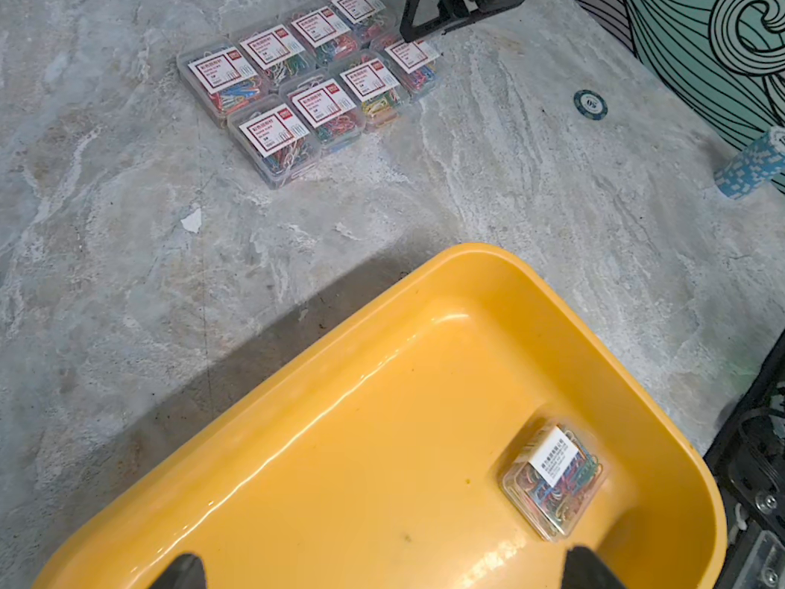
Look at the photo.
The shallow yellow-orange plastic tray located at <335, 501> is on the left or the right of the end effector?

For the shallow yellow-orange plastic tray located at <335, 501>, it's left.

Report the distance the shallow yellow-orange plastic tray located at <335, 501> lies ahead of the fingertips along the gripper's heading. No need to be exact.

17 cm ahead.

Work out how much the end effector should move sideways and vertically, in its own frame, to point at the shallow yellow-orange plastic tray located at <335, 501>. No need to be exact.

To center the shallow yellow-orange plastic tray located at <335, 501> on the tool axis, the gripper moves 3 cm left and 18 cm down.

